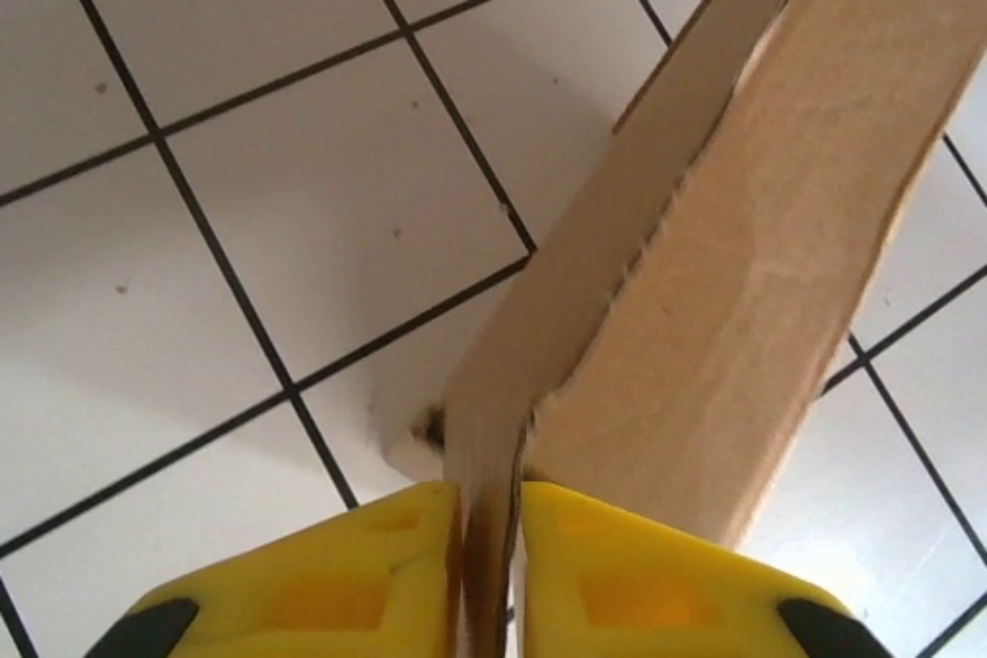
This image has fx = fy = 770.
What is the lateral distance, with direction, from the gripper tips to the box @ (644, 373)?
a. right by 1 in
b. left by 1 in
a
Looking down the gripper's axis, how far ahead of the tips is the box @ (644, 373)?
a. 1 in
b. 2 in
a
